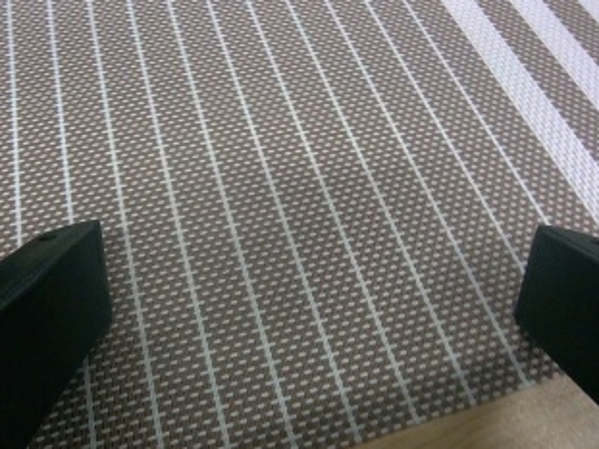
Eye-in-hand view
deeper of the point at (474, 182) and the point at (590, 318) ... the point at (474, 182)
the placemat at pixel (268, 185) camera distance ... 10.8 cm
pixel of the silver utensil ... silver utensil not found
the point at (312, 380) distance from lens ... 8.9 cm
